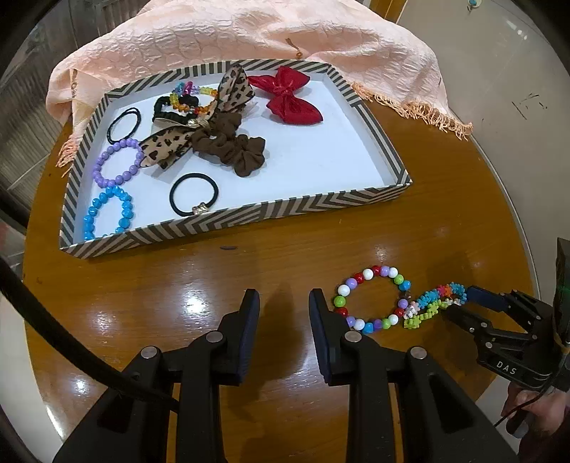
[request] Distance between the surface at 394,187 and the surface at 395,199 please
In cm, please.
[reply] Estimated: 4.5 cm.
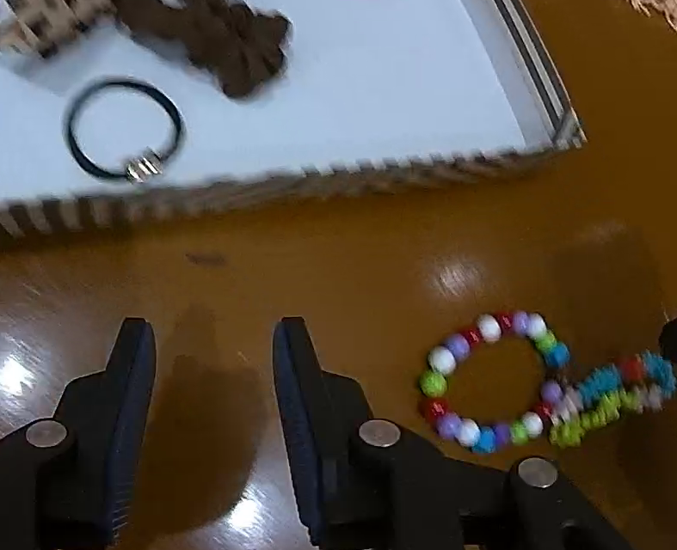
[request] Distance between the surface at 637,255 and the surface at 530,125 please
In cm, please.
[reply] Estimated: 10.3 cm.
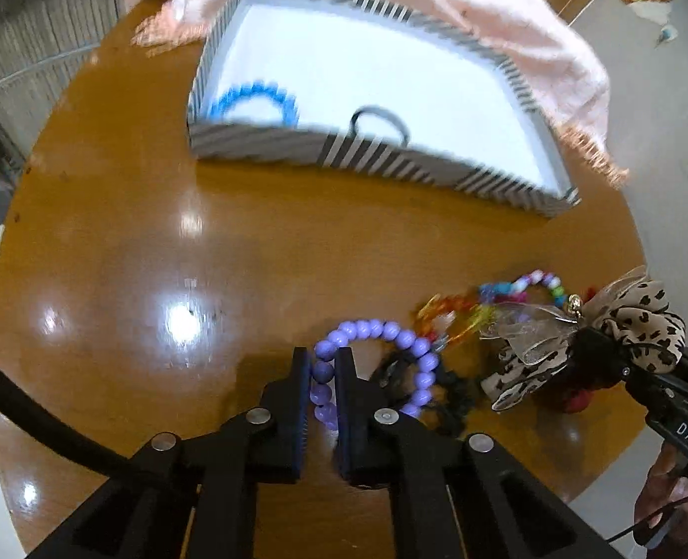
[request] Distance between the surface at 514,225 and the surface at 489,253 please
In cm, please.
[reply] Estimated: 4.9 cm.
